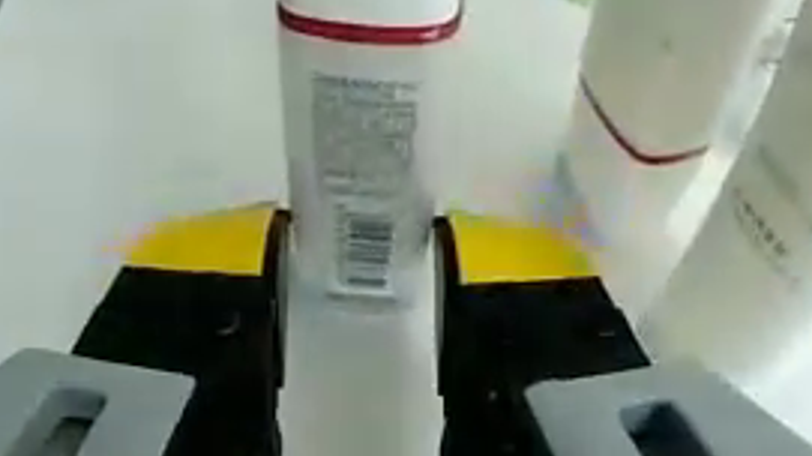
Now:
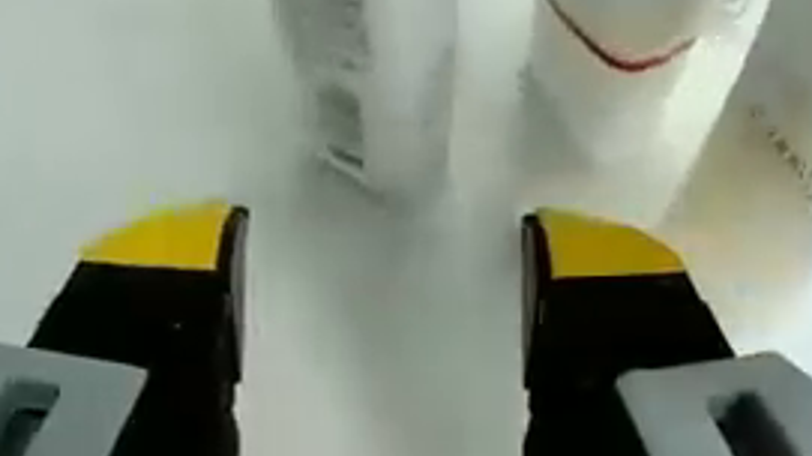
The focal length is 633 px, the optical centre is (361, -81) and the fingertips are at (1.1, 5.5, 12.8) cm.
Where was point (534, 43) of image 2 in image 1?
[572, 139]
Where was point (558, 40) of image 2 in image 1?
[594, 136]
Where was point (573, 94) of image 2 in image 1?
[598, 183]
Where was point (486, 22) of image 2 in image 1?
[536, 124]
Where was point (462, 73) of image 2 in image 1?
[507, 169]
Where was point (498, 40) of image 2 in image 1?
[542, 139]
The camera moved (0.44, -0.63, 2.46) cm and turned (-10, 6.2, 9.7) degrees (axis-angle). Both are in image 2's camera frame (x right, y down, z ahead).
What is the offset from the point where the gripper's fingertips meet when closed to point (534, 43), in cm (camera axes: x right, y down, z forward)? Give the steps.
Same point in image 1: (572, 139)
Lens distortion: too large to triangulate
Depth ~ 15.0 cm
Right of the camera ~ 4.3 cm
Down from the camera ~ 3.1 cm
From the fingertips = (right, down, depth) - fingertips = (4.3, 3.1, 15.0) - (1.1, 5.5, 12.8) = (3.2, -2.4, 2.2) cm
Would closing now pinch that exact spot? no
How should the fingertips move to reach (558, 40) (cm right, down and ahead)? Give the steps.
Same point in image 1: (594, 136)
Lens distortion: too large to triangulate
Depth ~ 13.3 cm
Right of the camera ~ 4.4 cm
Down from the camera ~ 2.7 cm
From the fingertips = (right, down, depth) - fingertips = (4.4, 2.7, 13.3) - (1.1, 5.5, 12.8) = (3.3, -2.8, 0.5) cm
Would closing now pinch that exact spot? no
